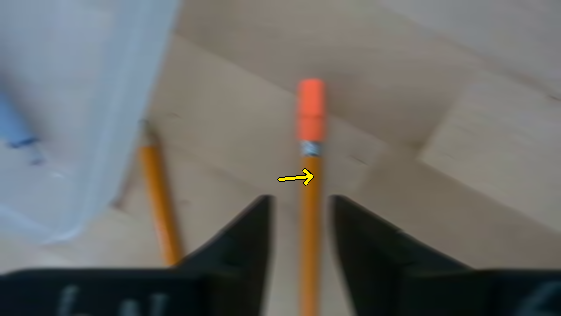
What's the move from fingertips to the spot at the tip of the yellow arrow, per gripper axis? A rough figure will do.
right by 0 cm / up by 0 cm / forward by 2 cm
